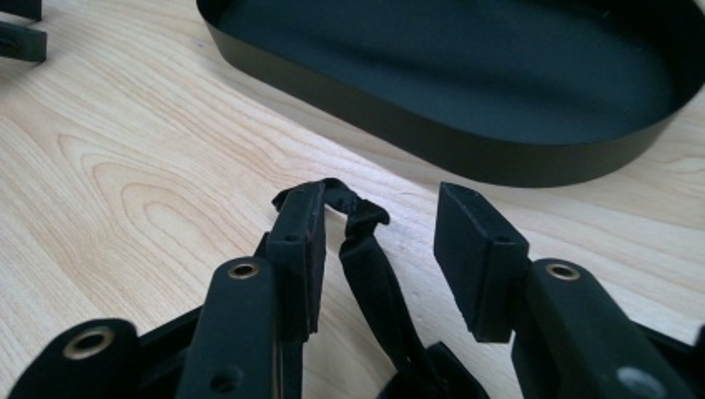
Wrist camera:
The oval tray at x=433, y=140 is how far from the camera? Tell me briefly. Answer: Around 0.158 metres.
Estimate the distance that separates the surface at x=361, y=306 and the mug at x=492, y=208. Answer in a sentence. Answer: I can't see the mug here.
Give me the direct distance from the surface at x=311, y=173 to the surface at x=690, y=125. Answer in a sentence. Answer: The distance is about 0.179 metres.
